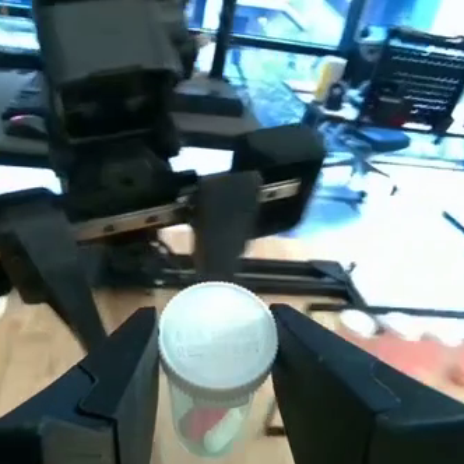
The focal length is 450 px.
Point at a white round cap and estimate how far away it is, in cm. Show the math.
Pixel: (217, 338)
Endpoints: (218, 283), (218, 393)
Span in pixels = 393 - 283 = 110 px
Real span ≈ 2.4 cm
Depth = focal length · real span / span in pixels = 450 · 2.4 / 110 = 9.8 cm
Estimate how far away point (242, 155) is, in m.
0.223
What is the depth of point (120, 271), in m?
0.702
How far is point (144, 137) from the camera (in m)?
0.226
